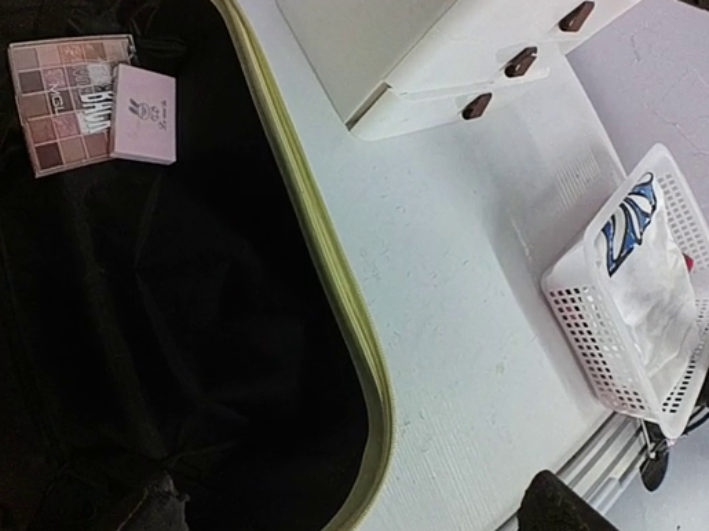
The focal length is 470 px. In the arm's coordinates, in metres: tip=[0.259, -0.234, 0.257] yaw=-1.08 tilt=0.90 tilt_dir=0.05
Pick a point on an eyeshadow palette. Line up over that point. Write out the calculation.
Eyeshadow palette: pixel (61, 74)
Where the gripper would land: (192, 443)
Error right in the picture ≈ -0.136 m
Error up in the picture ≈ 0.237 m
Picture right, in the arm's axes = (cos(yaw), sin(yaw)) = (cos(-1.08), sin(-1.08)) = (0.471, -0.882)
Picture up, in the arm's axes = (-sin(yaw), cos(yaw)) = (0.882, 0.471)
Move = error right * picture right + error up * picture up = -0.136 * (0.471, -0.882) + 0.237 * (0.882, 0.471) = (0.145, 0.232) m
Goal = tip + move = (0.259, -0.234) + (0.145, 0.232) = (0.404, -0.002) m
Length of the move = sqrt(0.145^2 + 0.232^2) = 0.274 m
Lined up already (within 0.02 m)? 0.274 >= 0.02, so no
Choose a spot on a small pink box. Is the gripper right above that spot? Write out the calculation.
Small pink box: pixel (143, 123)
Where the gripper would land: (192, 443)
Error right in the picture ≈ -0.065 m
Error up in the picture ≈ 0.220 m
Picture right, in the arm's axes = (cos(yaw), sin(yaw)) = (cos(-1.08), sin(-1.08)) = (0.471, -0.882)
Picture up, in the arm's axes = (-sin(yaw), cos(yaw)) = (0.882, 0.471)
Move = error right * picture right + error up * picture up = -0.065 * (0.471, -0.882) + 0.220 * (0.882, 0.471) = (0.163, 0.161) m
Goal = tip + move = (0.259, -0.234) + (0.163, 0.161) = (0.422, -0.073) m
Length of the move = sqrt(0.163^2 + 0.161^2) = 0.229 m
Lined up (within 0.02 m)? 0.229 >= 0.02, so no
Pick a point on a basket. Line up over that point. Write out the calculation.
Basket: pixel (587, 315)
Where the gripper would land: (192, 443)
Error right in the picture ≈ 0.368 m
Error up in the picture ≈ 0.116 m
Picture right, in the arm's axes = (cos(yaw), sin(yaw)) = (cos(-1.08), sin(-1.08)) = (0.471, -0.882)
Picture up, in the arm's axes = (-sin(yaw), cos(yaw)) = (0.882, 0.471)
Move = error right * picture right + error up * picture up = 0.368 * (0.471, -0.882) + 0.116 * (0.882, 0.471) = (0.276, -0.270) m
Goal = tip + move = (0.259, -0.234) + (0.276, -0.270) = (0.535, -0.504) m
Length of the move = sqrt(0.276^2 + (-0.270)^2) = 0.386 m
Lined up already (within 0.02 m)? 0.386 >= 0.02, so no
